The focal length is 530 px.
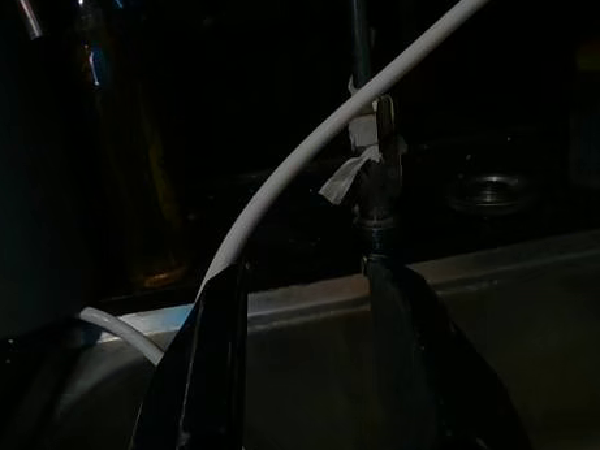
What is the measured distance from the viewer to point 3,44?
0.32 metres

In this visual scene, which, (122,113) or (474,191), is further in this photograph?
(474,191)

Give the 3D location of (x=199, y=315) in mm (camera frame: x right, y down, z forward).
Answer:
(-17, 15, 86)

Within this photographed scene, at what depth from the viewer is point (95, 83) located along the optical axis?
1.218 ft

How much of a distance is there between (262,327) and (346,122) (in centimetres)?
18.3

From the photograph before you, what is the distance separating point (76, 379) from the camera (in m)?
0.38

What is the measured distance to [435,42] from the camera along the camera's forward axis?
31.5cm

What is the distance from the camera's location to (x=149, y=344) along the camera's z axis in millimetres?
398

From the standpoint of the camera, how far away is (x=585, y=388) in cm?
46.8

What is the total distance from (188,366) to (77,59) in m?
0.35

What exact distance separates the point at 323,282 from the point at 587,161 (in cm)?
26.8

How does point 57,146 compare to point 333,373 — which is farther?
point 333,373

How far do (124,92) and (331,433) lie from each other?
1.056 feet

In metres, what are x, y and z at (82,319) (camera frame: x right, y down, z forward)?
(-0.172, 0.074, 0.410)

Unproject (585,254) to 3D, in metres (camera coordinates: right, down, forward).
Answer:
(0.229, 0.023, 0.441)

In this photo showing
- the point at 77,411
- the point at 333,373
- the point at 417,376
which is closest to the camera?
the point at 417,376

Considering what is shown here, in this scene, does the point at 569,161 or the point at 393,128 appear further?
the point at 569,161

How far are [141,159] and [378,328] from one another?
0.33m

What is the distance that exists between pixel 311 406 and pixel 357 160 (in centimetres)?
20.4

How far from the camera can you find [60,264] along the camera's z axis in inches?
15.20

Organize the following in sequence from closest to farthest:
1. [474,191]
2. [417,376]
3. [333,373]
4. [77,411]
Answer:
[417,376] < [77,411] < [333,373] < [474,191]

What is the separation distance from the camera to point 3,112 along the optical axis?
330 mm

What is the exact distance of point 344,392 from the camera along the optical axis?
44.0 cm
